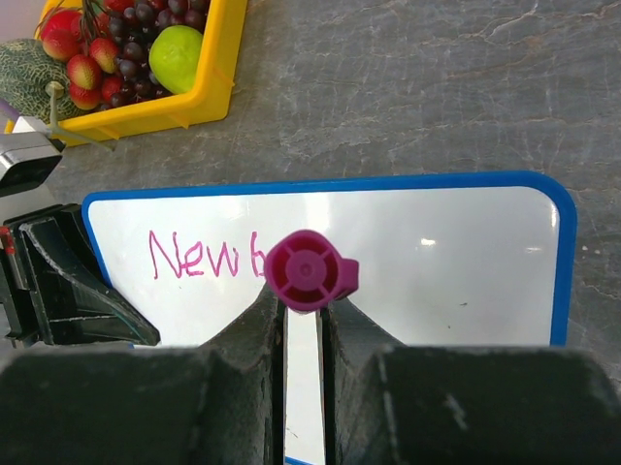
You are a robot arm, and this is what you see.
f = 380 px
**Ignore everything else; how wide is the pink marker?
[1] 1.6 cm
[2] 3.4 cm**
[1]

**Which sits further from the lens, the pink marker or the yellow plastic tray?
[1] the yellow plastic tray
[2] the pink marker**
[1]

